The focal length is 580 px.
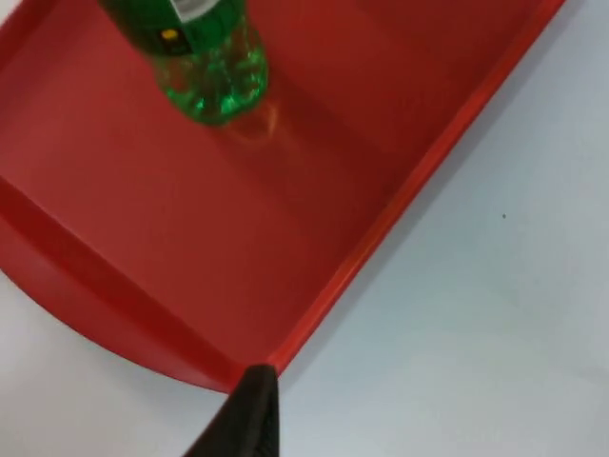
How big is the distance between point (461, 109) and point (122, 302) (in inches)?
8.89

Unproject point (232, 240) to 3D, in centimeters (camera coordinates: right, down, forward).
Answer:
(-4.2, -0.3, 34.2)

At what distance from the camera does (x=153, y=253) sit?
34.3 cm

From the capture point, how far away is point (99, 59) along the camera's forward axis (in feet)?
1.18

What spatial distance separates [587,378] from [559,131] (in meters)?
0.14

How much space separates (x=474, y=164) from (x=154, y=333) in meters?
0.21

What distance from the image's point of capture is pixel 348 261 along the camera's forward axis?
332 millimetres

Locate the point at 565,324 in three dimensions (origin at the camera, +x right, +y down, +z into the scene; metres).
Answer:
(0.146, 0.044, 0.326)

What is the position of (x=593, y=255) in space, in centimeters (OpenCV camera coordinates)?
(16.4, 0.6, 33.1)

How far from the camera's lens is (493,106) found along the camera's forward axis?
0.34 meters

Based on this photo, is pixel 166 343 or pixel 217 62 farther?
pixel 166 343

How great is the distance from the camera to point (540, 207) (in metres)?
0.34

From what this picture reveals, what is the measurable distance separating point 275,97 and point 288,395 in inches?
6.94

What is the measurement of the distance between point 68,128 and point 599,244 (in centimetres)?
32.0

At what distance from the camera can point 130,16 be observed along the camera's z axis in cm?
22.4

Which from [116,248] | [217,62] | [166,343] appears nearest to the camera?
[217,62]

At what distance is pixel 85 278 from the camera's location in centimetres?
33.5

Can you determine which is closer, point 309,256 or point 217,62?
point 217,62

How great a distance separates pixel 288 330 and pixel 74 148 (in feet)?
0.56

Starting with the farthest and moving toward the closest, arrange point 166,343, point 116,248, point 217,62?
point 116,248, point 166,343, point 217,62

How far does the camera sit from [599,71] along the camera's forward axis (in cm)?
34.4

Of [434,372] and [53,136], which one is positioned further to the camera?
[53,136]

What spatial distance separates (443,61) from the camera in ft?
1.15
